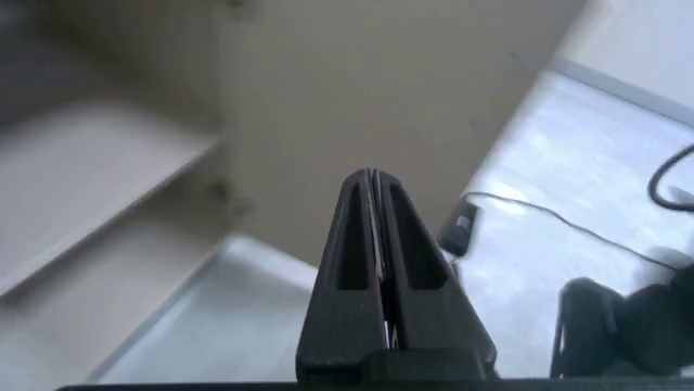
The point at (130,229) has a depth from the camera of 0.64 metres.
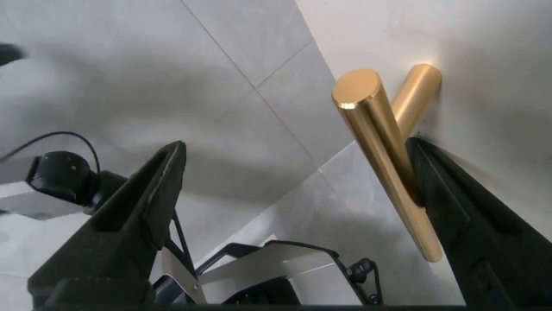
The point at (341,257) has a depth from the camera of 0.77 metres.
